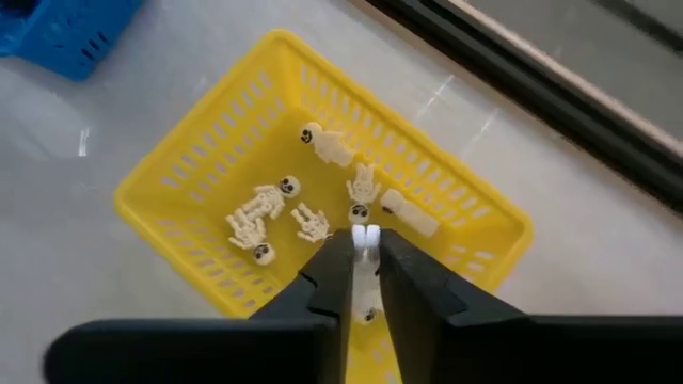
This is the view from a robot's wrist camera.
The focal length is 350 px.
Operator: In the picture, is moving to the yellow basket at (233, 148) from the centre a move away from or towards the left edge?
Options: towards | away from
Robot: towards
Operator: If a grasp were aimed at the exact centre of this view, on which side of the blue basket at (62, 37) would the gripper close, right or left?
Options: left | right
Robot: right
Operator: Which side should I shove the yellow basket at (233, 148) from, left or right, so it slides out of the frame across the more distant side edge?
Options: right | left
Robot: left
